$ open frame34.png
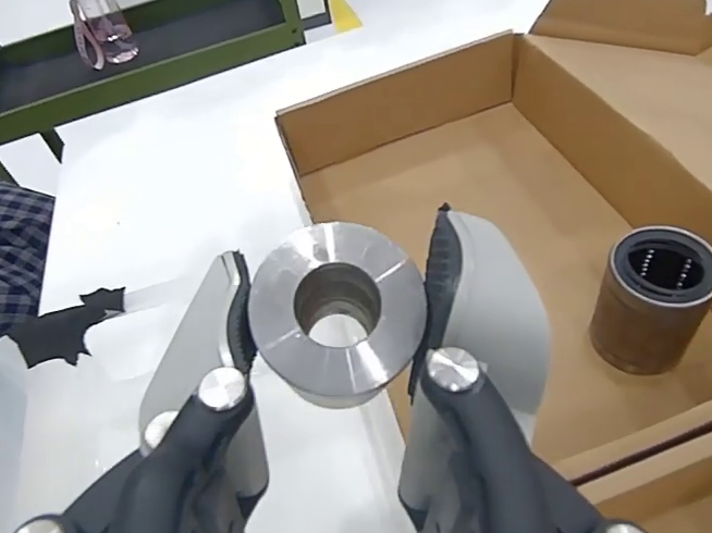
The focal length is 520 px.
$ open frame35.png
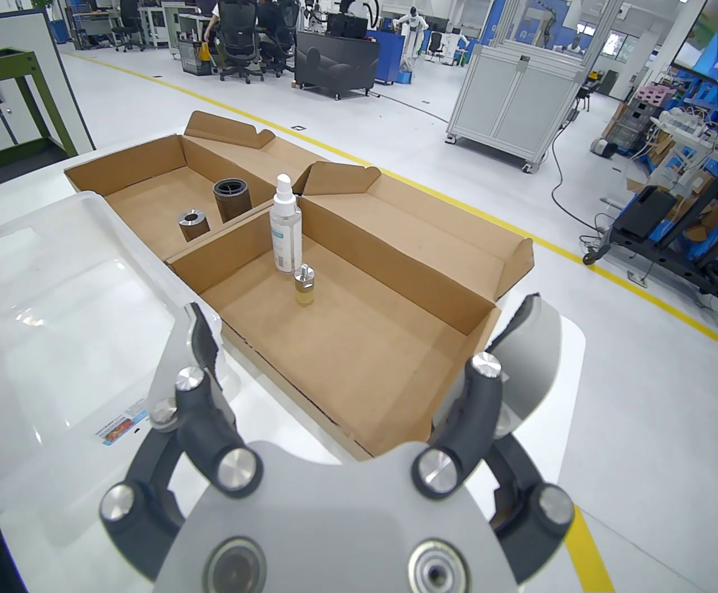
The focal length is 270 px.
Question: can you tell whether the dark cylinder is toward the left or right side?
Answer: Left.

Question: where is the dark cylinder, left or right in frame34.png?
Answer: Right.

